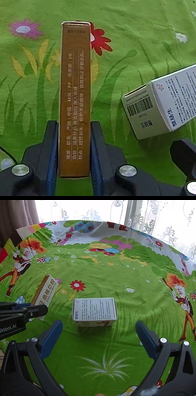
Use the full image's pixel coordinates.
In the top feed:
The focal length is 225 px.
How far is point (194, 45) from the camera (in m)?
0.25
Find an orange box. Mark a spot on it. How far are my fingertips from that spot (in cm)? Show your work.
Where the fingertips would meet: pixel (71, 126), depth ≈ 13.1 cm
Orange box: pixel (74, 96), depth ≈ 10.7 cm
Forward = object depth - fingertip depth = 10.7 - 13.1 = -2.4 cm
Right of the fingertips ≈ 0.2 cm
Down from the fingertips ≈ -2.1 cm
Distance = √(forward² + right² + down²) = √((-2.4)² + 0.2² + (-2.1)²) = 3.2 cm
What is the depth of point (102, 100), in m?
0.18
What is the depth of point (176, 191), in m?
0.07
